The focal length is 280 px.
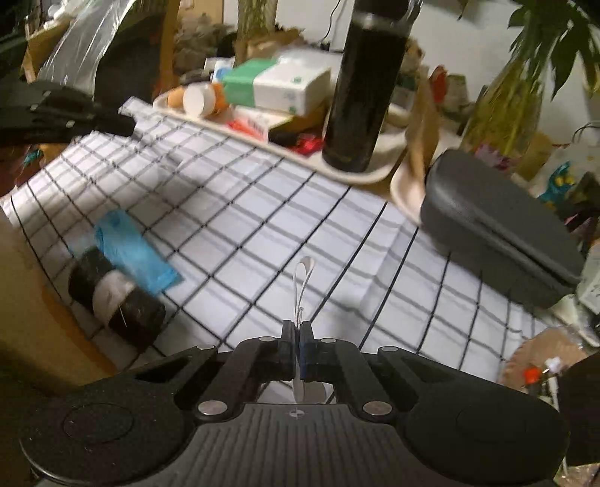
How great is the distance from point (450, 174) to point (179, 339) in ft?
0.96

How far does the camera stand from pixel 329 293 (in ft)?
0.79

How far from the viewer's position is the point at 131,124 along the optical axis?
0.22m

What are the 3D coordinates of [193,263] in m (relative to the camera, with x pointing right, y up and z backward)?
(-0.094, -0.003, -0.248)

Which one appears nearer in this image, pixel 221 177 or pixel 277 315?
pixel 277 315

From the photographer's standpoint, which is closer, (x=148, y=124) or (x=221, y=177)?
(x=221, y=177)

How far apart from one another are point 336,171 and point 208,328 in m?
0.24

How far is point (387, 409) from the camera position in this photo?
0.180 feet

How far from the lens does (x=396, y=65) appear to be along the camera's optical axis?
0.23 m

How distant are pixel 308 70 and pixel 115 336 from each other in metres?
0.39

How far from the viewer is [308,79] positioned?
1.009 ft

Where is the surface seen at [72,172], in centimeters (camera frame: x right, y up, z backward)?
(-33.8, 13.5, -31.0)

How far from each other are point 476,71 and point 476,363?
2.809 ft

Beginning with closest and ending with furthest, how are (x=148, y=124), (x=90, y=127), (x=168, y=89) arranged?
(x=90, y=127)
(x=148, y=124)
(x=168, y=89)

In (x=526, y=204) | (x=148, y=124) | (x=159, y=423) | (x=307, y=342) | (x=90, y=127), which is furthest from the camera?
(x=148, y=124)

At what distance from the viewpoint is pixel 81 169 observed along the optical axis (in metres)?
0.31

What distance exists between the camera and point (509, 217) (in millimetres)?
214

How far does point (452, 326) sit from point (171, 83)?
0.87 metres

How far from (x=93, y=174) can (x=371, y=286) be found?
1.264 ft

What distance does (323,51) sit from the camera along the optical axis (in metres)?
0.43

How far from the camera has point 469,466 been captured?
34 mm

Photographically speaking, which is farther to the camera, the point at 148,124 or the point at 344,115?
the point at 148,124

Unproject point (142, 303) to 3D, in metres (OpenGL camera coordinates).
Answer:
(-0.114, -0.031, -0.185)
